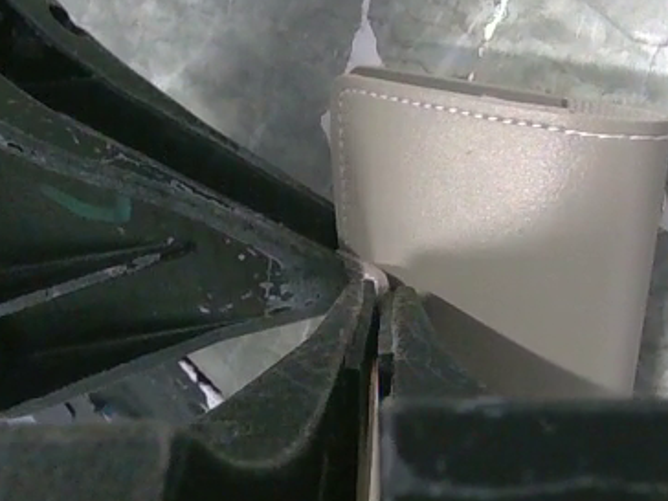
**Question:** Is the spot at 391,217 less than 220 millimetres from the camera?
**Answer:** yes

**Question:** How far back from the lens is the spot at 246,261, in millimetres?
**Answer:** 158 millimetres, roughly.

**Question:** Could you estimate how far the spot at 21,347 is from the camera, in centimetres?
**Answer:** 16.0 centimetres or so.

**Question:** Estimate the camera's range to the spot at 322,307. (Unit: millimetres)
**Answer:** About 167 millimetres from the camera.

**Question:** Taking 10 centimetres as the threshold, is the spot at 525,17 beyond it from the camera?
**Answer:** yes

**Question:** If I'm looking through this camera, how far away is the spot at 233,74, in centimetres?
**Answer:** Roughly 21.1 centimetres from the viewpoint.

